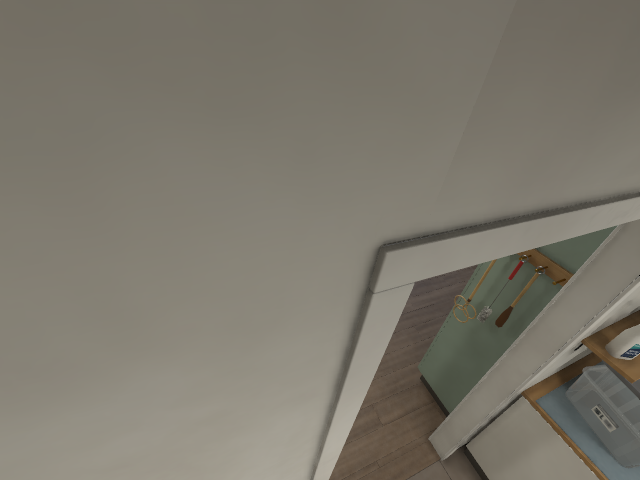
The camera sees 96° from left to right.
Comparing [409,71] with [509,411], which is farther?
[509,411]

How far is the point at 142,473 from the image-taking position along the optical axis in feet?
1.246

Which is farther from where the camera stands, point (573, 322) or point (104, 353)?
point (573, 322)

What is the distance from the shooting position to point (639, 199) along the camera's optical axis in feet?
1.561

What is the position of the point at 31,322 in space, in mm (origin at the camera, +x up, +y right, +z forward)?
(-54, -190, 191)

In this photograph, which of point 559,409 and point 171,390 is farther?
point 559,409

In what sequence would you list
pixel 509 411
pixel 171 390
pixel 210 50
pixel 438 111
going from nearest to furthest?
pixel 210 50
pixel 438 111
pixel 171 390
pixel 509 411

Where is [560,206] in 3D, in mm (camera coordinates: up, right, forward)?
(47, 335, 405)

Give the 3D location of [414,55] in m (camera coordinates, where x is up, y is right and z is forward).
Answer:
(0.119, 0.061, 0.187)

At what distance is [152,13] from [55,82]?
53 mm

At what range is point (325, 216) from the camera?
24.0 cm

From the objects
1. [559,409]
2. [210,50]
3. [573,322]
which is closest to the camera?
[210,50]

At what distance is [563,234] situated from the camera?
43.4 cm

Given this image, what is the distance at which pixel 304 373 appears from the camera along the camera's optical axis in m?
0.395

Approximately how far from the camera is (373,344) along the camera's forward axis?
396mm

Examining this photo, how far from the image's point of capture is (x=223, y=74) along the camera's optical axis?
0.498ft

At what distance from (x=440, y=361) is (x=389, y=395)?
1.637 feet

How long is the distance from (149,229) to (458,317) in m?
2.100

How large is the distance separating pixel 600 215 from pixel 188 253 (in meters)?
0.582

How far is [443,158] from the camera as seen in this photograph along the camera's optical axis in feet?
0.835

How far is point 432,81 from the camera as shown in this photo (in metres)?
0.204

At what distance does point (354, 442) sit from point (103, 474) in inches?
82.28

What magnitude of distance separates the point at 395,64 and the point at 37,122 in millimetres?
195
